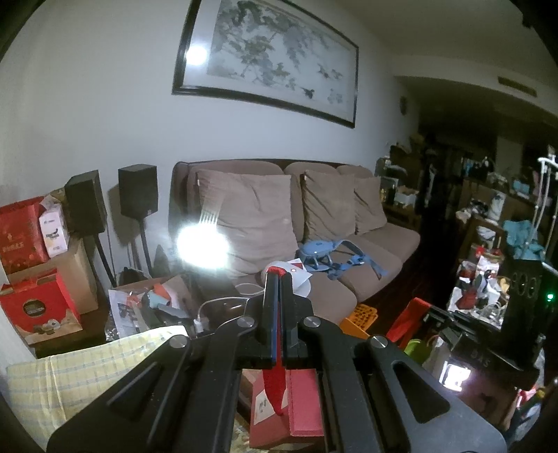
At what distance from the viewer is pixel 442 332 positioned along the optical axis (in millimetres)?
129

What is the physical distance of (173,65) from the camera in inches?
31.31

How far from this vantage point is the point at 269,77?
1.177 meters

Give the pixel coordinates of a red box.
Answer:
[296,408]

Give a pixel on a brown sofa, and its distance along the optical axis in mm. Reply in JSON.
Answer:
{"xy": [366, 275], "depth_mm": 1066}

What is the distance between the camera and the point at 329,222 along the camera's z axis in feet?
4.641

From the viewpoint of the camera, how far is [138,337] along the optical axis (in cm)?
39.0

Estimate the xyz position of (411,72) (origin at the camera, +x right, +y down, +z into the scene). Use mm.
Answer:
(1851, -2089, 1966)

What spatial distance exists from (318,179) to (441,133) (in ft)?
12.367

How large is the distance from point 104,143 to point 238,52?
0.909m

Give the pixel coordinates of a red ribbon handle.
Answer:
(276, 387)

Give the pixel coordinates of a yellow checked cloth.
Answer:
(70,369)

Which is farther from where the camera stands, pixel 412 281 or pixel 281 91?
pixel 412 281

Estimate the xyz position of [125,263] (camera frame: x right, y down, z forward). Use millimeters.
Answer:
(-859, 224, 988)

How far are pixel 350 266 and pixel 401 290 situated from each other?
860 mm

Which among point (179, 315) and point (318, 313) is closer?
point (179, 315)

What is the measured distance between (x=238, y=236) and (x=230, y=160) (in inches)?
17.30

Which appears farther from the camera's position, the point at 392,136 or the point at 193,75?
the point at 392,136

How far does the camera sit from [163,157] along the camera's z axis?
0.973 m

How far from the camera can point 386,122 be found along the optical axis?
2.362 metres

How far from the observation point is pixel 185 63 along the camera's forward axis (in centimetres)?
82.9
